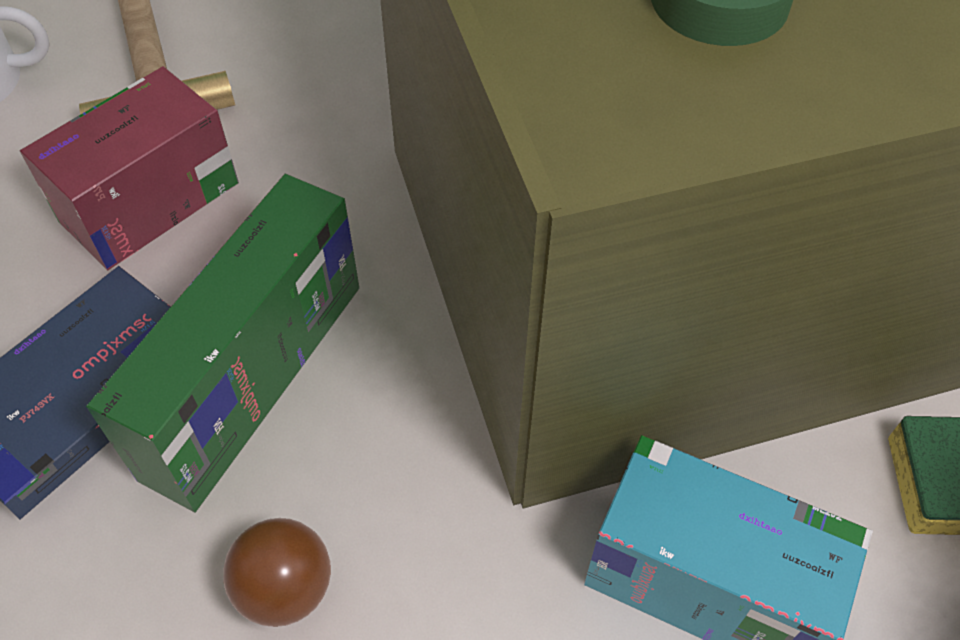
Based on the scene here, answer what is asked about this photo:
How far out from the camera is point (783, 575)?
0.479 metres

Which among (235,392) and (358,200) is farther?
(358,200)

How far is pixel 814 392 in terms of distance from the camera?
22.20 inches

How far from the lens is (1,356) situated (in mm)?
609

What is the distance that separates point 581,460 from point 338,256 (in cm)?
19.9

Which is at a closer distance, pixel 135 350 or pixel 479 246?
pixel 479 246

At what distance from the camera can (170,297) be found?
0.664 meters

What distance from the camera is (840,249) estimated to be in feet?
1.438

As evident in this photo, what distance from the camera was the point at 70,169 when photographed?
629 millimetres

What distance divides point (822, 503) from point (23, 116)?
25.19 inches

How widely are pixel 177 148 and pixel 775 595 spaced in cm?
46.0

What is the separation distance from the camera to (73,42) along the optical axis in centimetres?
80.6

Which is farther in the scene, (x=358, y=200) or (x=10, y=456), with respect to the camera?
(x=358, y=200)

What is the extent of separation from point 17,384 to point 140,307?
0.280 feet

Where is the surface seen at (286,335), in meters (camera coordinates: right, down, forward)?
(-0.117, 0.009, 0.593)

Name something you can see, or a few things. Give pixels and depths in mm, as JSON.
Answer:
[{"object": "box", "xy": [133, 166], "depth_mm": 635}]

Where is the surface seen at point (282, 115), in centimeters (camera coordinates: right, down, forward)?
(-15.3, -15.8, 76.0)

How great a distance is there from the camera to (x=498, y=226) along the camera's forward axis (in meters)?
0.433
